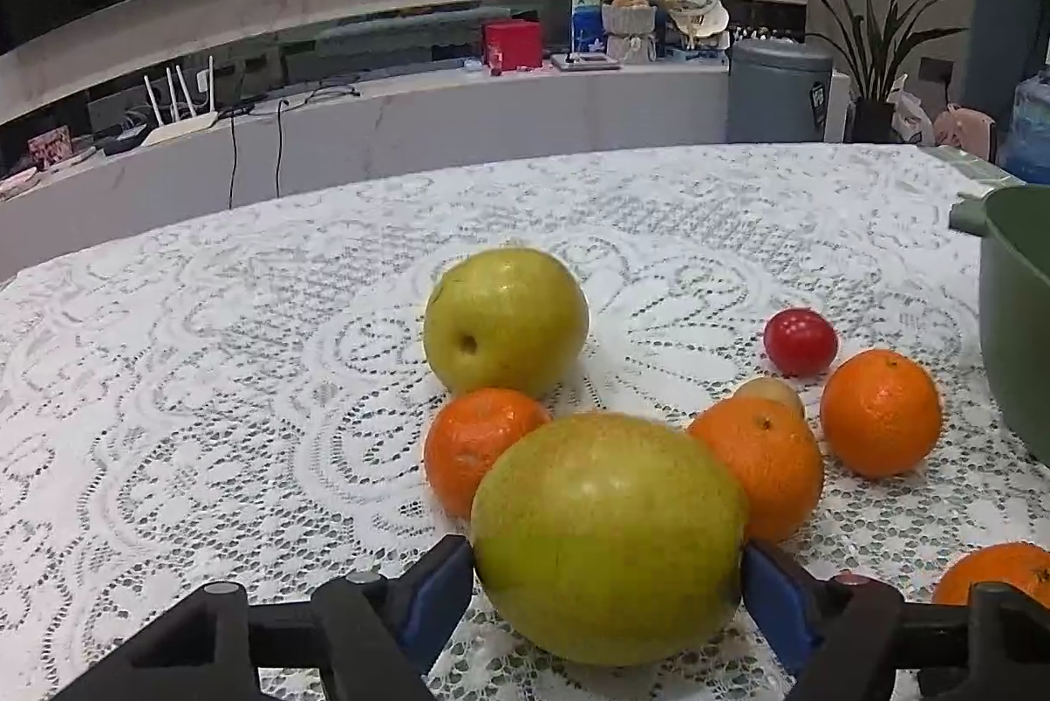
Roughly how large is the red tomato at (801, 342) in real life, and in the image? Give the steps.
Real span ≈ 2.8 cm
Edges: (801, 309), (801, 375)
Apparent span = 375 − 309 = 66 px
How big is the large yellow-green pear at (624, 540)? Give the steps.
Real span ≈ 6.0 cm
Edges: (471, 526), (740, 552)
Apparent span = √((740 − 471)² + (552 − 526)²) = 270 px
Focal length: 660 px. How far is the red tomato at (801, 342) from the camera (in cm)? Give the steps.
Distance = focal length × real span ÷ apparent span = 660 × 2.8 ÷ 66 = 28.0 cm
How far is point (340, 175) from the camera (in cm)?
136.0
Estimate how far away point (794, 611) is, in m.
0.110
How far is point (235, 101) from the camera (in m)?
1.336
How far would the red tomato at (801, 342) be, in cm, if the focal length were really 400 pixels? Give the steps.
Distance = focal length × real span ÷ apparent span = 400 × 2.8 ÷ 66 = 17.0 cm
